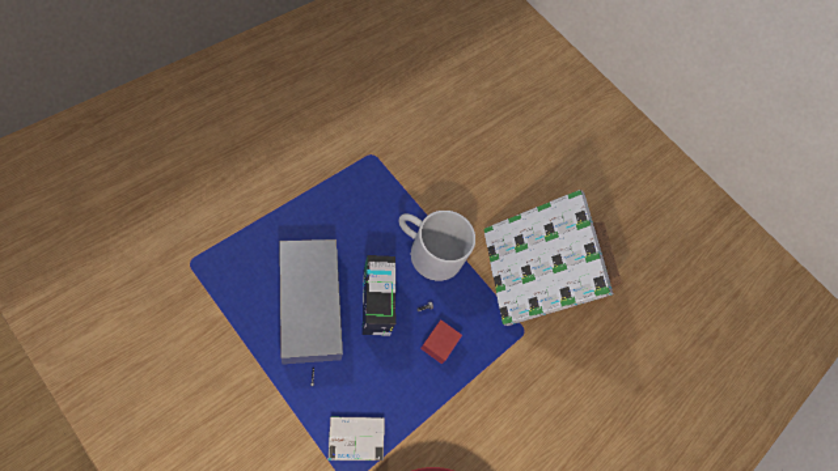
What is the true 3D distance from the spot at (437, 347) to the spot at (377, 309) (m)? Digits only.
0.109

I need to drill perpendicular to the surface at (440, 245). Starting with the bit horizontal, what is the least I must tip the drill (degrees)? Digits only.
90

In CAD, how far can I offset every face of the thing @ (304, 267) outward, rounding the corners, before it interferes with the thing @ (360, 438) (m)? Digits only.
0.079

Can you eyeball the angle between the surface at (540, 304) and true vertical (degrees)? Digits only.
43

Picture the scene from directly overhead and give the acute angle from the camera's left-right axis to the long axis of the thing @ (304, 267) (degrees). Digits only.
84

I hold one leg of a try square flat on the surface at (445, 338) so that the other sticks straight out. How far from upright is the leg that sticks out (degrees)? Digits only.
0

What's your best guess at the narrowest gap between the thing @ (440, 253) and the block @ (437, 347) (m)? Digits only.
0.071

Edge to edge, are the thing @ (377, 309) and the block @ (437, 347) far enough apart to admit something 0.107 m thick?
No

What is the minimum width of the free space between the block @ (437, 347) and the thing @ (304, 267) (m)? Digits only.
0.118

